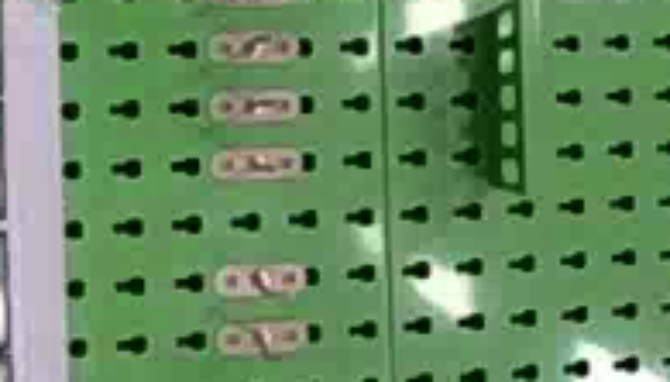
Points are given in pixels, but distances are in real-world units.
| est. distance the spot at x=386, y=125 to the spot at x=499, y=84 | 10.8 centimetres |
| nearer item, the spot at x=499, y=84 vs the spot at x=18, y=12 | the spot at x=18, y=12 |
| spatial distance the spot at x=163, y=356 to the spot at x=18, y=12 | 32.7 centimetres |
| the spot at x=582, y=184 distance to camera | 72.5 centimetres |
